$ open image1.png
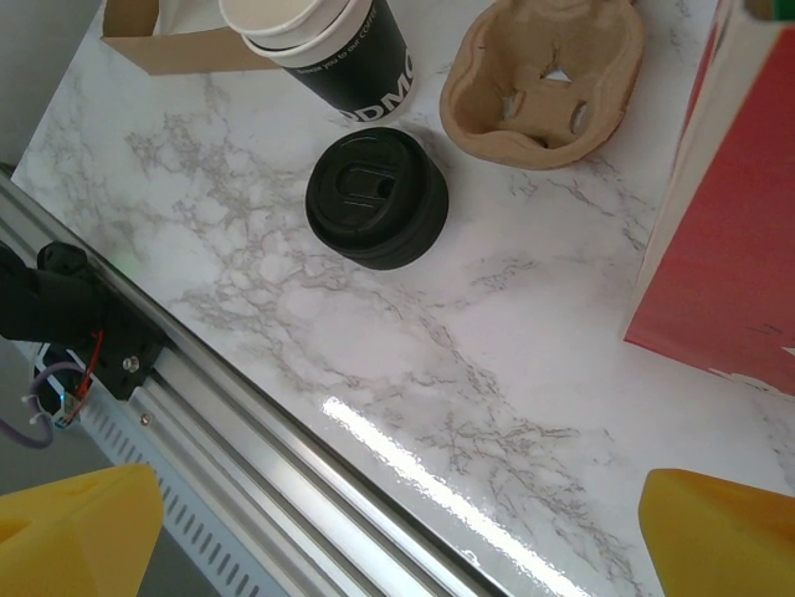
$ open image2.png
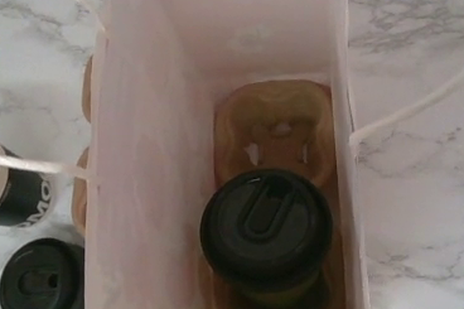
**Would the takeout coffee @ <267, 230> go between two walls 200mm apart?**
yes

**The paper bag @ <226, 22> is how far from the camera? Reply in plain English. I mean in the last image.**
The depth is 344mm.

